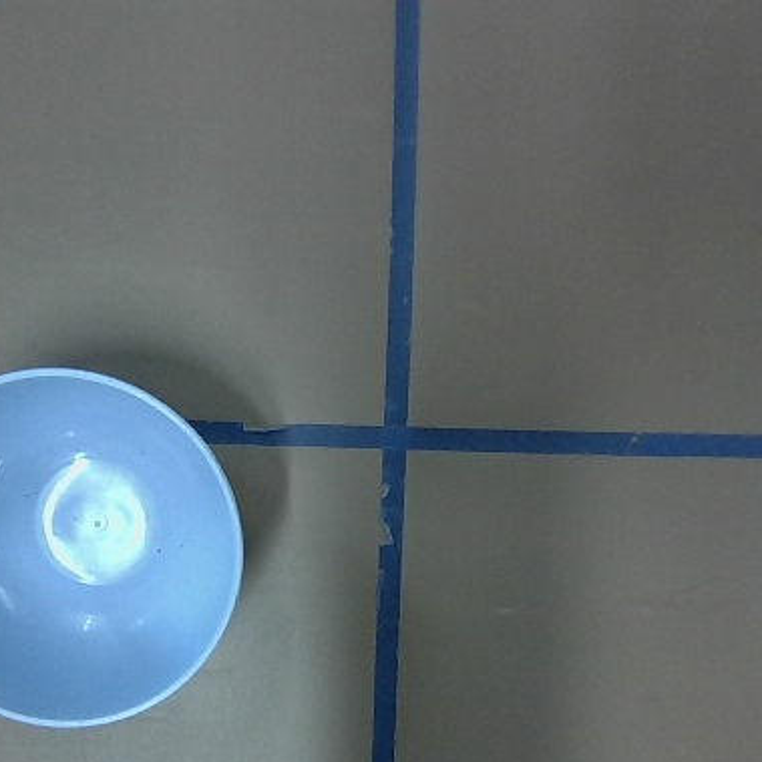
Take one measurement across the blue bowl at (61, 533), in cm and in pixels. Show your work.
Actual size ≈ 13.8 cm
Edges: (61, 370), (61, 726)
Apparent size = 726 - 370 = 356 px
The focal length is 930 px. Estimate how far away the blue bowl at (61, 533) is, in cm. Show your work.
Depth = focal length · actual size / apparent size = 930 · 13.8 / 356 = 36.1 cm
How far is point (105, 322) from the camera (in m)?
0.39
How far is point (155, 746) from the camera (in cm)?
41.6
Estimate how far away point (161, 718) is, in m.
0.41
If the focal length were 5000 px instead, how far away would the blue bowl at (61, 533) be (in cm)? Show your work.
Depth = focal length · actual size / apparent size = 5000 · 13.8 / 356 = 193.8 cm
